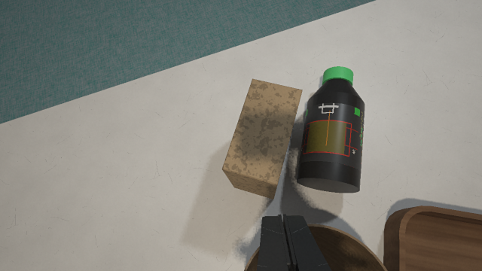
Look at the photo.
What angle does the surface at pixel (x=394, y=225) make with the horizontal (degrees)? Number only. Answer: 90
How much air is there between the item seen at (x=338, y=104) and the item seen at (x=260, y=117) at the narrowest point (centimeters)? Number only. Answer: 1.0
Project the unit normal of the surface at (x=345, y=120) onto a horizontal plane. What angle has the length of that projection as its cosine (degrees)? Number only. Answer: 80
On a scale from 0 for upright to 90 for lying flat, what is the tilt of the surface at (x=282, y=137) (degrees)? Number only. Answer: 90
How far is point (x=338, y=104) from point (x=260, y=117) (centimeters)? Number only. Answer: 8.1
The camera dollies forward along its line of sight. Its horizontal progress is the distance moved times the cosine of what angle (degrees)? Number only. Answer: 69
